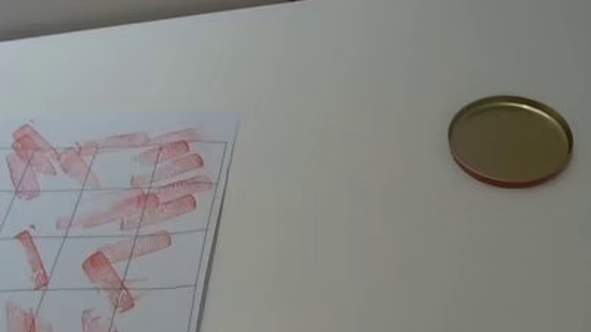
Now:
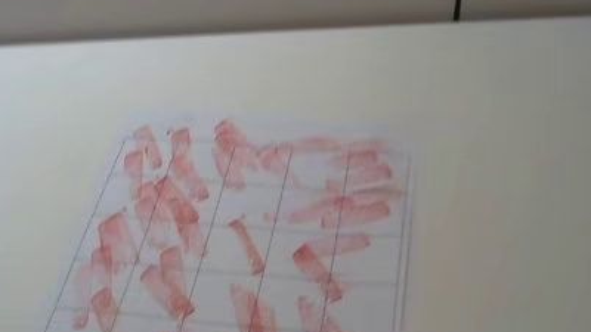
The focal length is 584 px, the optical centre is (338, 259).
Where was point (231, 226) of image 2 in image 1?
[17, 238]
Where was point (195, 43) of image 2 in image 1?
[7, 48]
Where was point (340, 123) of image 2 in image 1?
[153, 115]
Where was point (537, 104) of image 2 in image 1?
[370, 74]
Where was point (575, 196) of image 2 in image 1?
[408, 168]
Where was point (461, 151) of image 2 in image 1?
[284, 131]
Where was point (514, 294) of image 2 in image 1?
[333, 282]
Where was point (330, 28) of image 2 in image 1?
[154, 20]
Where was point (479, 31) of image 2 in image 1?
[313, 8]
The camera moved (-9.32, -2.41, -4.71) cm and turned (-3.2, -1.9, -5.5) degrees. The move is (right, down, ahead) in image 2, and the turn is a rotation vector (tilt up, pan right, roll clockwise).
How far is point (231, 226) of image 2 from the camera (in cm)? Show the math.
Match in image 1: (17, 238)
Lens distortion: small
Corrected for the turn = (17, 238) rotated by (3.2, 1.9, 5.5) degrees = (45, 177)
Disparity in x = 45 - 231 = -186 px
Pixels from centre = 45 - 338 = -293 px
Depth = (focal length × move right - pixels from centre × move ahead) / disparity = (584 × (-9.32) - (-293) × (-4.71)) / (-186) = (-5442.88 - 1380.03) / (-186) = -6822.91 / (-186) = 36.7 cm
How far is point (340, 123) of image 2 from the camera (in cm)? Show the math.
Match in image 1: (153, 115)
Lens distortion: small
Corrected for the turn = (153, 115) rotated by (3.2, 1.9, 5.5) degrees = (188, 65)
Disparity in x = 188 - 340 = -152 px
Pixels from centre = 188 - 338 = -150 px
Depth = (focal length × move right - pixels from centre × move ahead) / disparity = (584 × (-9.32) - (-150) × (-4.71)) / (-152) = (-5442.88 - 706.5) / (-152) = -6149.38 / (-152) = 40.5 cm
